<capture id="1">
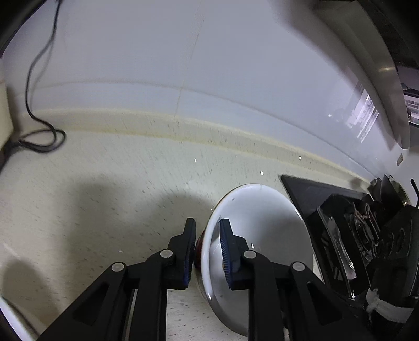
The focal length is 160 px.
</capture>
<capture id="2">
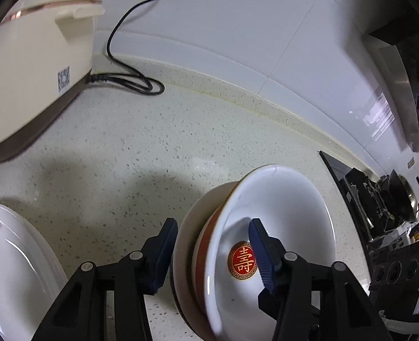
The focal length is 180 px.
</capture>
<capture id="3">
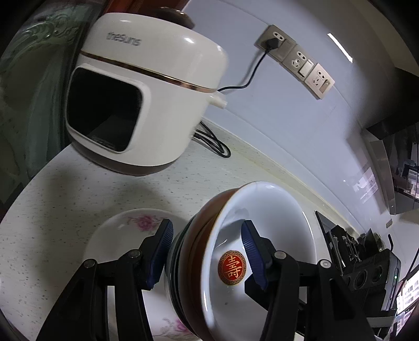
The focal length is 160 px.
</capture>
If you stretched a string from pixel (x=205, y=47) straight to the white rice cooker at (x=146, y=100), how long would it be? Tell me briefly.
Around 0.081 m, point to point.
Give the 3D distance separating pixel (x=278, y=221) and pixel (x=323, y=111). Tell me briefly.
Approximately 0.457 m.
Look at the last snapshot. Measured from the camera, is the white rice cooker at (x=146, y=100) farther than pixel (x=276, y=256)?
Yes.
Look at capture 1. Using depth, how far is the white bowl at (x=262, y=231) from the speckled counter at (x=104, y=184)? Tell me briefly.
Estimated: 0.201 m.
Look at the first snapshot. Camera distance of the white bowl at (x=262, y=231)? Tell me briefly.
Somewhere near 0.155 m.
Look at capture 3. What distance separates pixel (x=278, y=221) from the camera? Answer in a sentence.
The depth is 0.147 m.
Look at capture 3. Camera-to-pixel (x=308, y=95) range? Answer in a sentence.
I'd estimate 0.359 m.
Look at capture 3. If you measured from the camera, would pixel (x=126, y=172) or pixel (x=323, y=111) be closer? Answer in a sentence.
It looks like pixel (x=126, y=172) is nearer.
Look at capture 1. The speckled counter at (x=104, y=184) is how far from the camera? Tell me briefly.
0.183 m.
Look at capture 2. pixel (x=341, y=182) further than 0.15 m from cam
Yes.
